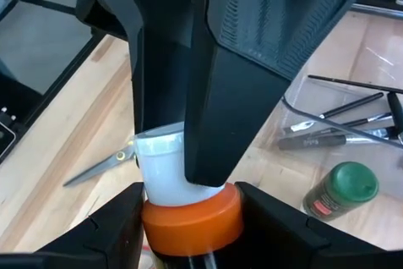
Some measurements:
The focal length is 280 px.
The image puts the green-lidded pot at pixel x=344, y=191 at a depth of 20 cm.
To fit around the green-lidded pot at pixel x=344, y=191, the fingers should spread 4 cm.
